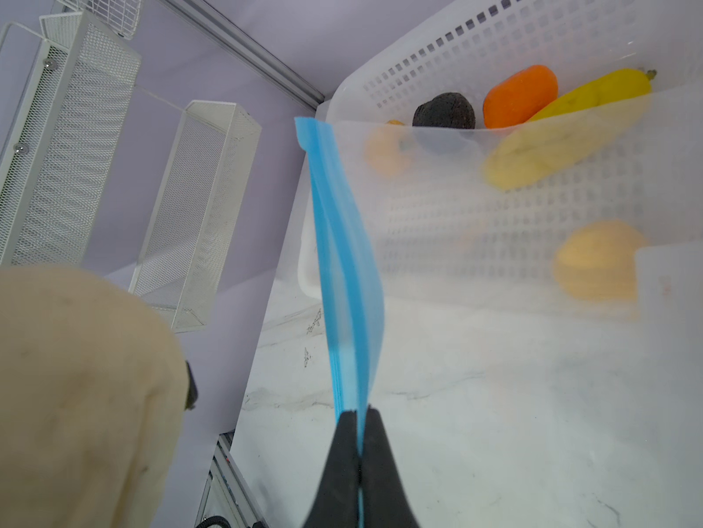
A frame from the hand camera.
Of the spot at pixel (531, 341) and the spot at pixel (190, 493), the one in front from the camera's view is the spot at pixel (531, 341).
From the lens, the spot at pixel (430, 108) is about 12.6 inches away.
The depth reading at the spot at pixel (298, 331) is 20.6 inches.
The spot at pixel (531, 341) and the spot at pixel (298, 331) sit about 14.5 inches from each other.
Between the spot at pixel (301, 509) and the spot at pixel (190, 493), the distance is 13.9 inches.
